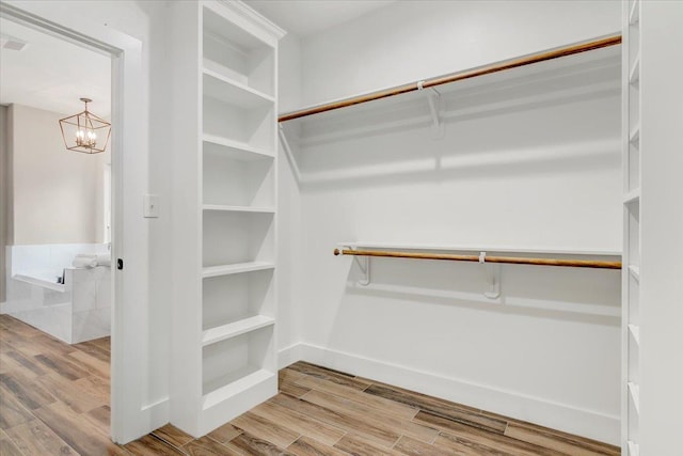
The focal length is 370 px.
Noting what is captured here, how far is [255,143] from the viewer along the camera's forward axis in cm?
234

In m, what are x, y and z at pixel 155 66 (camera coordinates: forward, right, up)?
(1.87, -0.95, 0.82)

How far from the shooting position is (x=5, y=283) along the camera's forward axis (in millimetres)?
4414

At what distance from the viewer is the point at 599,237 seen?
68.4 inches

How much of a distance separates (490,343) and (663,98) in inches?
56.2

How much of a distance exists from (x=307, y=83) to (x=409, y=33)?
83 cm

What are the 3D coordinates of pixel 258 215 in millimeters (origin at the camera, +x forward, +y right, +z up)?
(2318, -525, 81)

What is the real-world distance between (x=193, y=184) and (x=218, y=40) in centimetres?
96

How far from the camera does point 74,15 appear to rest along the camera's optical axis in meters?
1.57

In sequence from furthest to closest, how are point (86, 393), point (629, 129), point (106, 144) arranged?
point (106, 144)
point (86, 393)
point (629, 129)

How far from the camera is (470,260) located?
1.87 meters

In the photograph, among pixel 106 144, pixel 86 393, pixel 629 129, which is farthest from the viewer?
pixel 106 144

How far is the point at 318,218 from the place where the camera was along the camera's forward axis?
2676 millimetres

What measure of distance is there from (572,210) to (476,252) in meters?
0.50

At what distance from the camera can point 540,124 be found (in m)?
1.87

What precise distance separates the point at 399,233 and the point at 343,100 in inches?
34.9

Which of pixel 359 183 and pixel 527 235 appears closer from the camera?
pixel 527 235

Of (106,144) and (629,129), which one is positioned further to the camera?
(106,144)

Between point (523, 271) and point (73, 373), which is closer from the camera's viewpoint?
point (523, 271)

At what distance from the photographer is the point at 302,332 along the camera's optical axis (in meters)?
2.77

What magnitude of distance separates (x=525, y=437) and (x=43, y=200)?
5.58m

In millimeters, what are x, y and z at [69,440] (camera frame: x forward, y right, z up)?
(1763, -1311, -1025)

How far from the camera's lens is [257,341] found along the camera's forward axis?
7.59 feet
